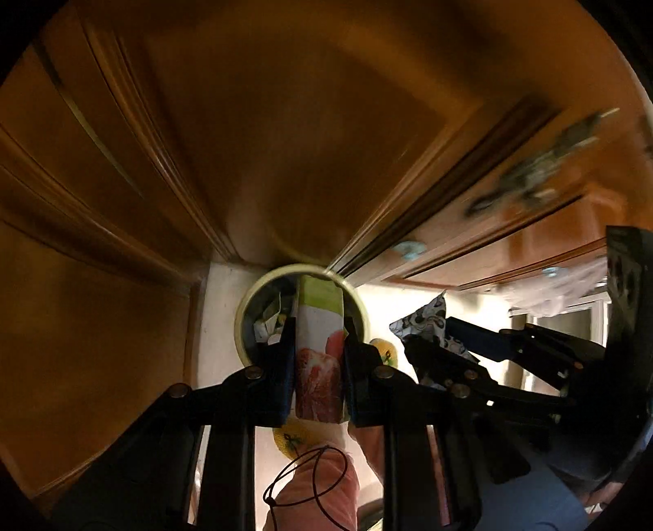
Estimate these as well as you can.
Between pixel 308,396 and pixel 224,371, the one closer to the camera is pixel 308,396.
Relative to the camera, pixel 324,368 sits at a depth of 0.095 m.
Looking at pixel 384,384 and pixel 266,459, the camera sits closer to pixel 384,384.
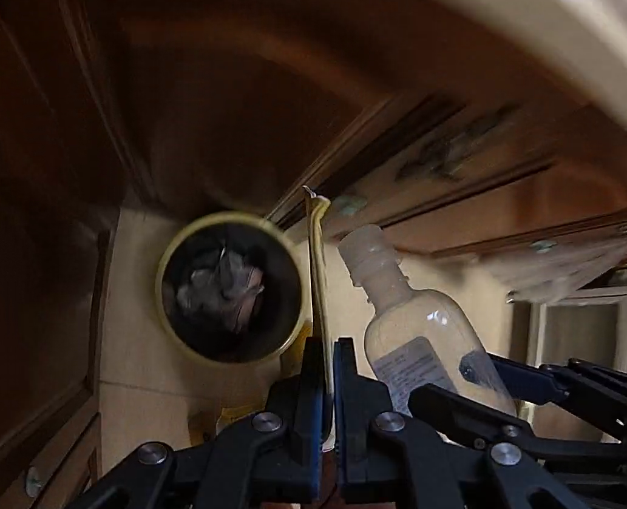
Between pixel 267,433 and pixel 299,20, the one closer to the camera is pixel 267,433.
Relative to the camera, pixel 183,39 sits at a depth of 0.199 m.
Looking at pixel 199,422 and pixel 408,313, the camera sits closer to pixel 408,313.
